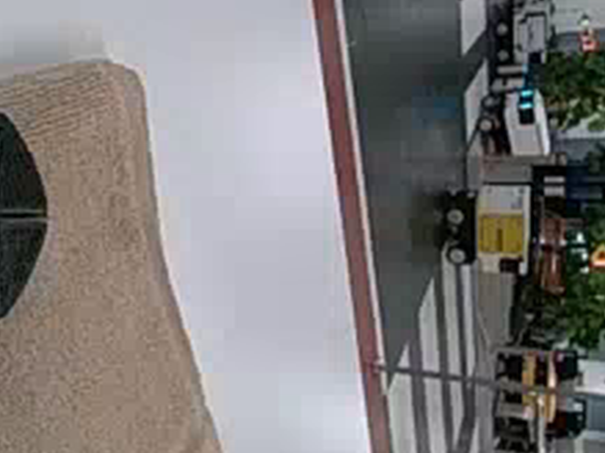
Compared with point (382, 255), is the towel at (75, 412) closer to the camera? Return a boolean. true
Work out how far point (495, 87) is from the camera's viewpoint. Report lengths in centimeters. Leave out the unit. 789.7
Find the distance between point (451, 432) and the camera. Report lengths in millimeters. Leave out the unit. 5767
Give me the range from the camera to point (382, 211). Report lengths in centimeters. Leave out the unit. 363.4
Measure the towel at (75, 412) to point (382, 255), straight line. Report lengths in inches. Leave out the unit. 135.2
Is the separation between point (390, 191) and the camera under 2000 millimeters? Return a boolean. false
